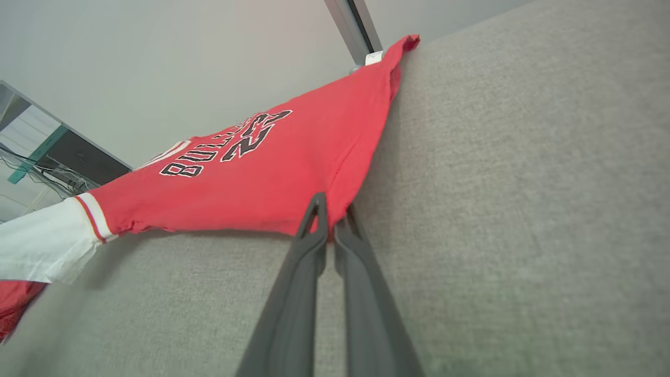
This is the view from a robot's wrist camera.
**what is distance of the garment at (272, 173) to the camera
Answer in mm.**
~186 millimetres

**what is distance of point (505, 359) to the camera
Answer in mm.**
~83 millimetres

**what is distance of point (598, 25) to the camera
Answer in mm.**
~154 millimetres

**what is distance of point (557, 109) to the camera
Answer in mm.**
~130 millimetres

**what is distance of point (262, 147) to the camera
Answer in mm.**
~217 millimetres

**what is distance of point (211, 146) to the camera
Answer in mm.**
~270 millimetres

